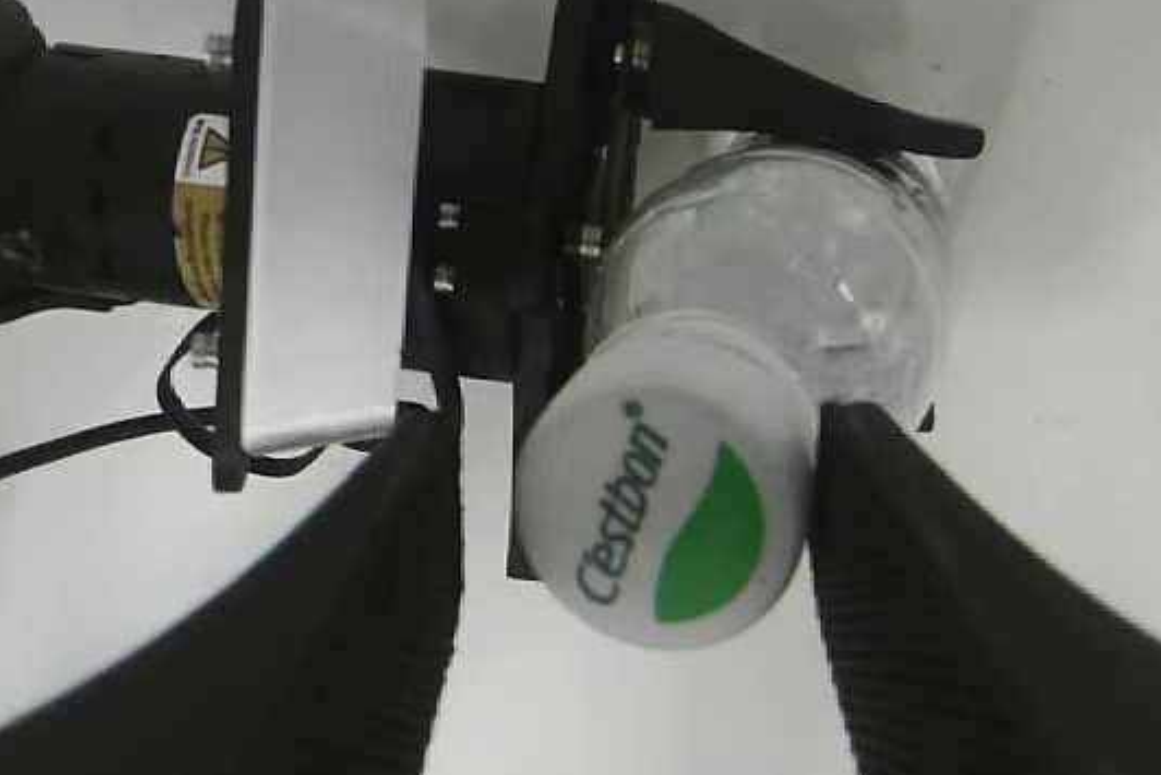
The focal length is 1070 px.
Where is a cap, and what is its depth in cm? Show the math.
Position in the image: (666, 470)
Edges: (575, 613), (779, 357)
Size in pixels = √((779 − 575)² + (613 − 357)²) = 327 px
Physical size ≈ 3.5 cm
Depth = focal length × physical size / size in pixels = 1070 × 3.5 / 327 = 11.5 cm
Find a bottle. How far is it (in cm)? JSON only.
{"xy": [771, 289], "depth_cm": 16.7}
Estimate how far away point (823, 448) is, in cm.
11.1
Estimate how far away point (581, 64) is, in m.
0.214
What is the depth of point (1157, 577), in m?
0.272
